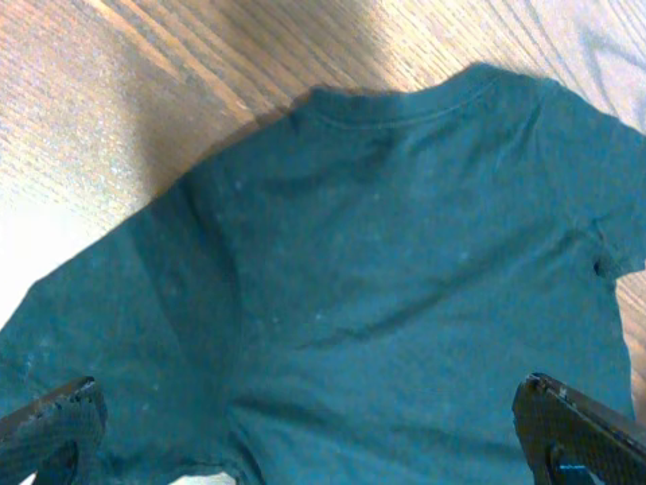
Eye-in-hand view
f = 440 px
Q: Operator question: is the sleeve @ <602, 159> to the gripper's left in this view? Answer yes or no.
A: No.
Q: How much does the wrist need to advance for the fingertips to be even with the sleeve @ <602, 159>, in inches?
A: 13.0 inches.
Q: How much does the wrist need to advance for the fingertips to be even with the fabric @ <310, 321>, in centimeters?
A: 16.9 centimeters.
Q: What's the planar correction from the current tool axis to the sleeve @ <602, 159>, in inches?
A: Right 10.7 inches and down 1.4 inches.
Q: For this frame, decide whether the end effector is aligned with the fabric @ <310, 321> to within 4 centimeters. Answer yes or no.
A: No.
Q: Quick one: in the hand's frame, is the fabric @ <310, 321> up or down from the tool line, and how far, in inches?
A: Down 4.1 inches.
